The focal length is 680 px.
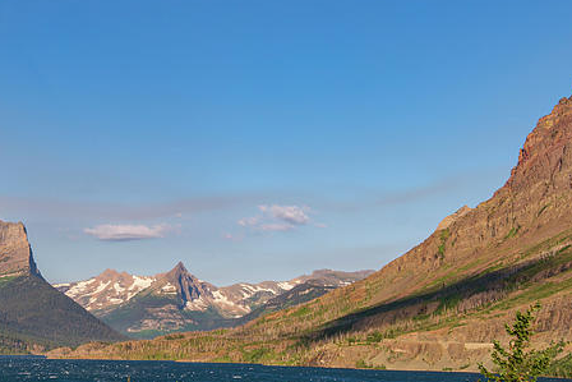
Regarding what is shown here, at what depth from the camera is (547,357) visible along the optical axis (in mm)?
36147

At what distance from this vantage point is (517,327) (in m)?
36.3

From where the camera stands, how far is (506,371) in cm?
3562

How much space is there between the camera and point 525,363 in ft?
115
